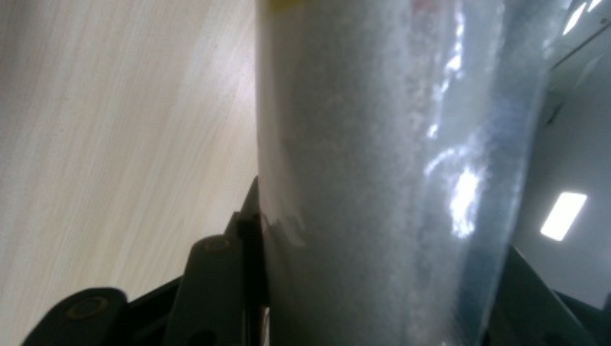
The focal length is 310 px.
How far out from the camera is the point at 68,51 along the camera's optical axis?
16.1 cm

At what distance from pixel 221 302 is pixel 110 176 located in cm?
20.4

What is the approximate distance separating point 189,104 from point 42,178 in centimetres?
11.2

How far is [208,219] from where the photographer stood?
1.201 ft

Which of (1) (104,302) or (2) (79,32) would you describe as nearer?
(1) (104,302)

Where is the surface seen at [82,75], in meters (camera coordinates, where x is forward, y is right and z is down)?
(0.172, -0.123, -0.054)

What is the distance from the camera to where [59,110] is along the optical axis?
0.558 feet

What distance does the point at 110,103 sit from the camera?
0.636 feet

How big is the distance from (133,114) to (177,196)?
0.343ft

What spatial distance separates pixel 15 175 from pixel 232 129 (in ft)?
0.608

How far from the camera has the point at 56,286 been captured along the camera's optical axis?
0.727ft

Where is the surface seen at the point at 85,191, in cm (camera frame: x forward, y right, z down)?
(20.7, -14.6, 1.2)

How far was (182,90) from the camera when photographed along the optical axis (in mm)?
241

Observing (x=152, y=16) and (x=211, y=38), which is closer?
(x=152, y=16)

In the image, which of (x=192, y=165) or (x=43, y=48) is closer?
(x=43, y=48)

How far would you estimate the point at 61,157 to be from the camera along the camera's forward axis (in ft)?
0.599

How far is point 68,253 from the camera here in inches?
8.55
